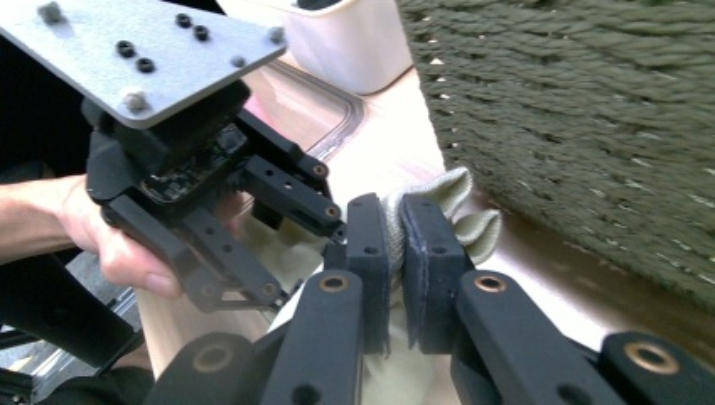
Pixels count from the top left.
Between point x=373, y=291 and point x=302, y=46, the one lying at greater depth is point x=302, y=46.
Between point x=48, y=210 and point x=226, y=361, the one lying at greater depth is point x=48, y=210.
Between point x=420, y=46 and point x=658, y=64, the one lying at greater depth is point x=420, y=46.
In this image, the depth of point x=629, y=61 is roughly 3.6 inches.
Point x=48, y=210 and point x=373, y=291 are 7.2 inches apart.
Point x=420, y=46 and point x=226, y=361 are 5.4 inches apart.
